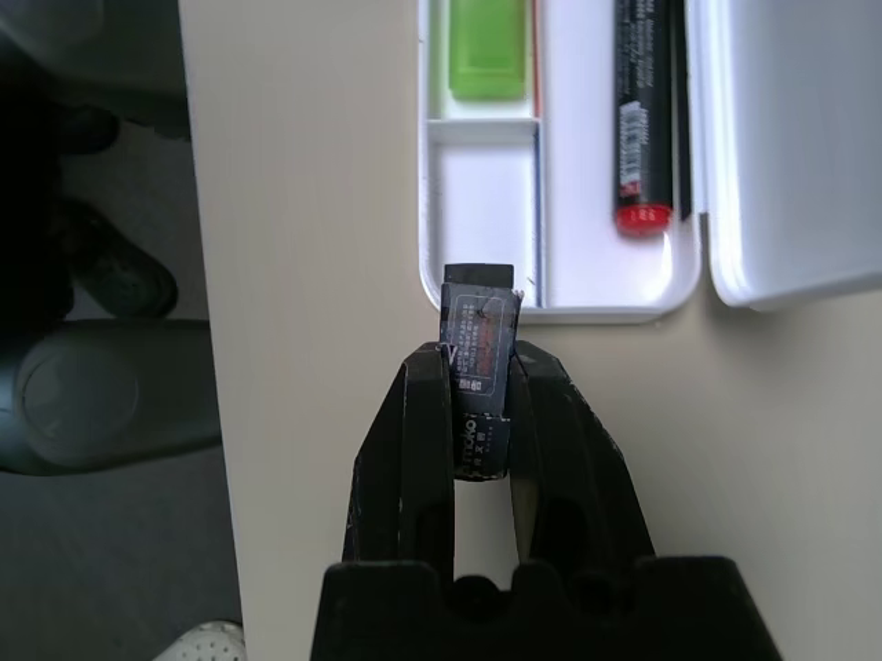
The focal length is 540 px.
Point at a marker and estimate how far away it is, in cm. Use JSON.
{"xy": [644, 161], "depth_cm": 16.5}
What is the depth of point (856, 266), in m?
0.12
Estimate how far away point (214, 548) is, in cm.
92.0
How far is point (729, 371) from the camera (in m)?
0.17
